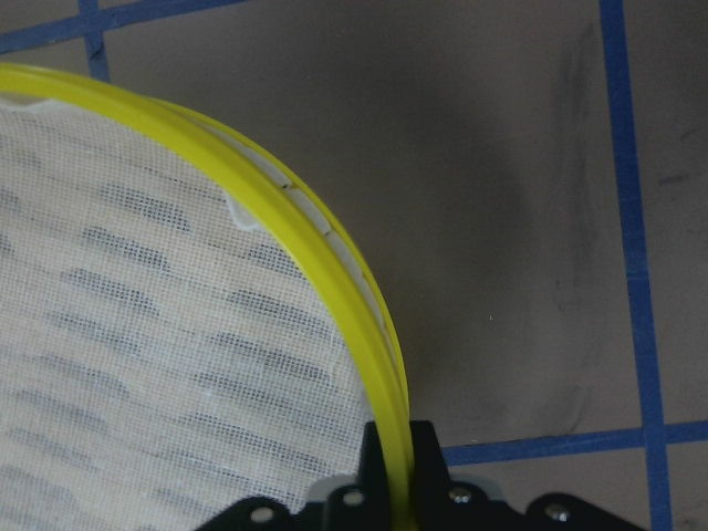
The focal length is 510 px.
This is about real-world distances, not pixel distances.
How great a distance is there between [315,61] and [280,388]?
158 millimetres

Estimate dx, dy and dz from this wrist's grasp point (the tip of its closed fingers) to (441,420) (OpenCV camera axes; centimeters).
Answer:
(2.9, 1.9, 9.3)

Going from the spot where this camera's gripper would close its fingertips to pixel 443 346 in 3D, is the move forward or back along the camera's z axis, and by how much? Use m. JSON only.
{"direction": "forward", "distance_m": 0.089}

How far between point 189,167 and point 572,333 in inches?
7.41

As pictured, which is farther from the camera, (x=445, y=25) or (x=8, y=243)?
(x=445, y=25)

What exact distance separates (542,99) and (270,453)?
0.620 feet

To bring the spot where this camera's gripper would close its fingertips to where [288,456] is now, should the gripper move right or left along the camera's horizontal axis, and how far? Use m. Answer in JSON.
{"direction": "left", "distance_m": 0.033}

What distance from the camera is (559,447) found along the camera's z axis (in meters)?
0.25

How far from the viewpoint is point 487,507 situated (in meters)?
0.11

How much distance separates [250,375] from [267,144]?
0.13 meters

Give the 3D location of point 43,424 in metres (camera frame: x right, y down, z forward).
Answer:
(-0.103, 0.053, 0.166)

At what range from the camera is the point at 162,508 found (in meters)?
0.17

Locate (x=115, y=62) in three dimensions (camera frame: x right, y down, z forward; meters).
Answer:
(-0.120, -0.098, 0.250)

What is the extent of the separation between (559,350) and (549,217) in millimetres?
64

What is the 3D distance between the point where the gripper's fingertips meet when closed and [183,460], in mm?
67

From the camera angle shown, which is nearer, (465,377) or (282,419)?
(282,419)

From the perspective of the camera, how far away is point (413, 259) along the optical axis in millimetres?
246

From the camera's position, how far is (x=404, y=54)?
23.7 cm

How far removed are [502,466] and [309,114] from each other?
0.643ft

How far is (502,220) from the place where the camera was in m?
0.24

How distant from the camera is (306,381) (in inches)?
6.04

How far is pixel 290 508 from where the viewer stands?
0.528 ft

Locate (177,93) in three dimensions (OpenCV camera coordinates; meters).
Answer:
(-0.089, -0.082, 0.249)

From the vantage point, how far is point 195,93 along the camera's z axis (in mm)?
248

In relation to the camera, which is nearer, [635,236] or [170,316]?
[170,316]
